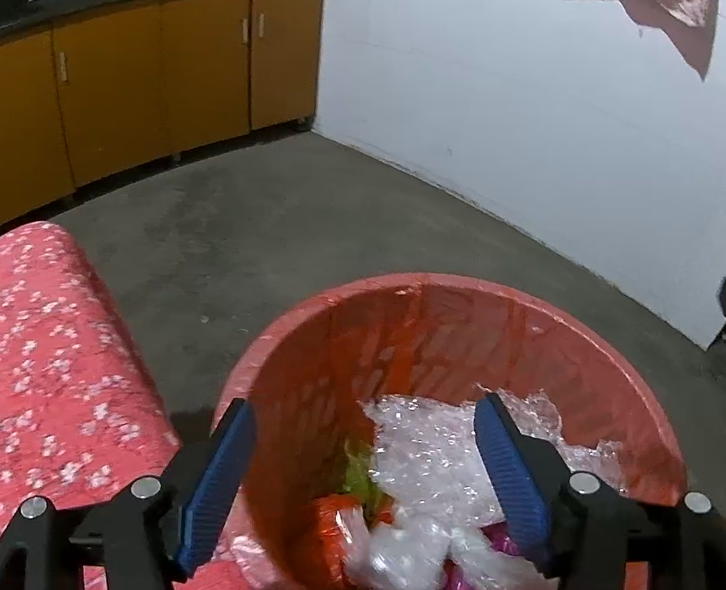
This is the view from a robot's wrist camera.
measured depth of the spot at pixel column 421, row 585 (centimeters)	20.3
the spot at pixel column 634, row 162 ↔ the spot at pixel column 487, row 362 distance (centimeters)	103.2
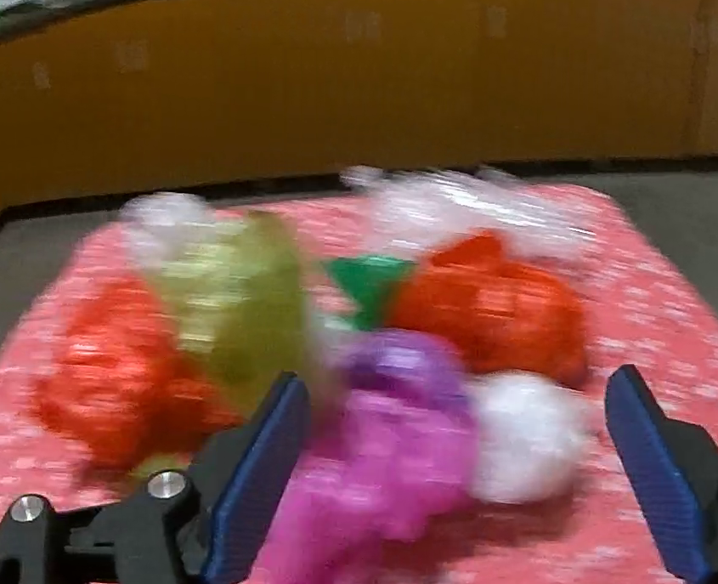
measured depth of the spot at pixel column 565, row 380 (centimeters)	29.2
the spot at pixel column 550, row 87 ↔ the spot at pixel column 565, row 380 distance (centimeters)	151.2
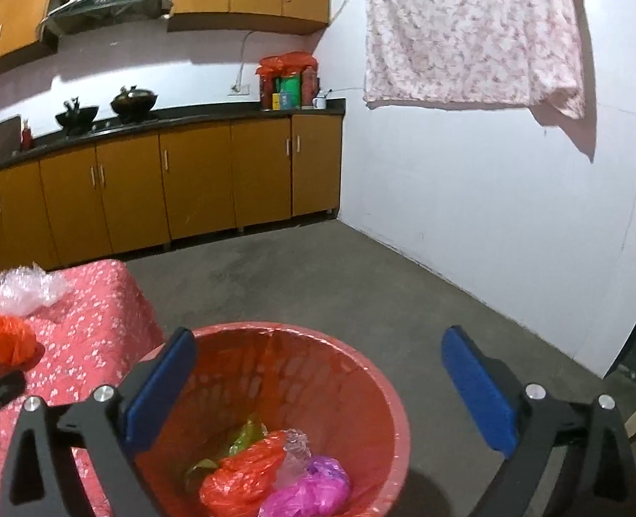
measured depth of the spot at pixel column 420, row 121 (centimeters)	129.0
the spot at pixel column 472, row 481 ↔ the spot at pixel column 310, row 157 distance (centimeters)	185.8
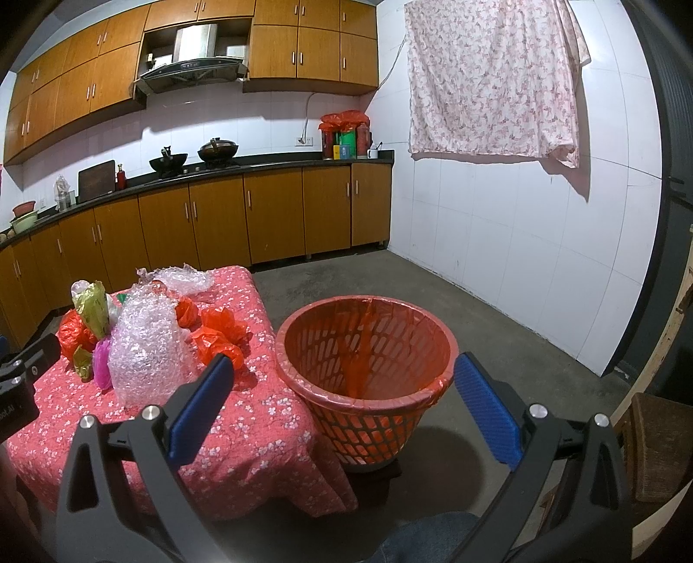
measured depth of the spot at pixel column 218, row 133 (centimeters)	180.5
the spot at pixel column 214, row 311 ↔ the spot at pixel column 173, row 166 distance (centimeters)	180.2
